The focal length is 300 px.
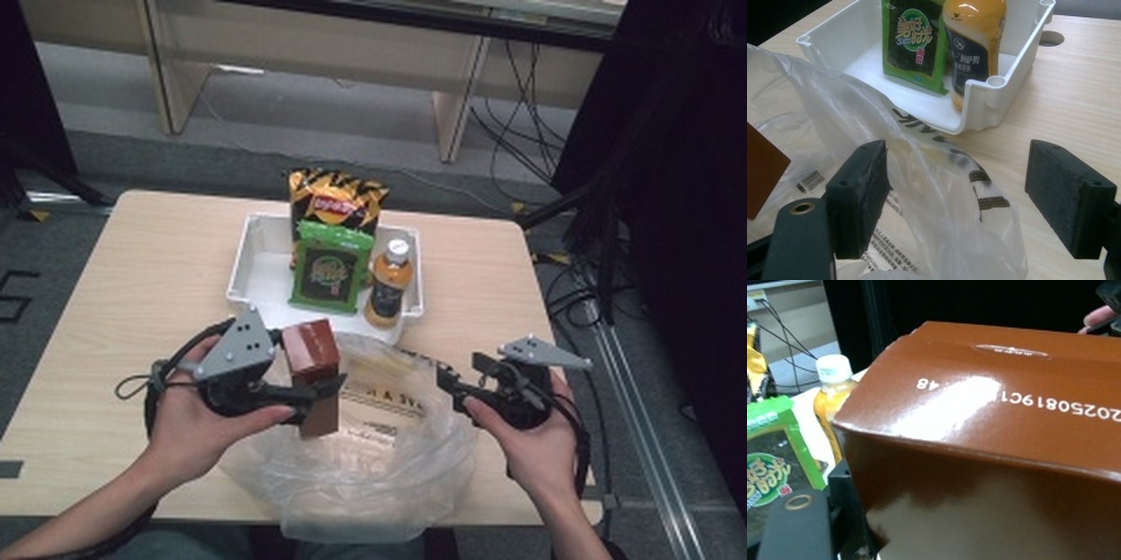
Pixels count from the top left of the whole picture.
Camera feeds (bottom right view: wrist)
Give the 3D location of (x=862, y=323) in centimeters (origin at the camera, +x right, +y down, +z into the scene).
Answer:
(-32.6, -44.0, 139.6)

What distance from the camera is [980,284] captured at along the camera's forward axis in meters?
1.085

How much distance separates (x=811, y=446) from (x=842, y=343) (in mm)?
1047

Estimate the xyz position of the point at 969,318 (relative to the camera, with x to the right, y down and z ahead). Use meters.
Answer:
(0.142, -0.403, 1.165)

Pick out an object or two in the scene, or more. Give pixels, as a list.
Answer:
- carton (1007, 445)

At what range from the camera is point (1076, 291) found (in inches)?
36.63

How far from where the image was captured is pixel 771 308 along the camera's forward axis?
1458 mm

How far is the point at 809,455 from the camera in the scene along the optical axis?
13.17 inches

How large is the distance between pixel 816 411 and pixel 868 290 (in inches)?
44.96

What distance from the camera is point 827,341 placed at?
68.92 inches

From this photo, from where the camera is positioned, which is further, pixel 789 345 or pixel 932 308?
pixel 789 345

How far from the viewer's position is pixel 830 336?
174.9cm

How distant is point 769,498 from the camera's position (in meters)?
0.311

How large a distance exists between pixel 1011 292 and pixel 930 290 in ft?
1.137

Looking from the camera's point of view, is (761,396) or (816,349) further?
(816,349)

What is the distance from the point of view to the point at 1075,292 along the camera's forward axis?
3.063 feet

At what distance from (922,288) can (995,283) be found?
0.318 m
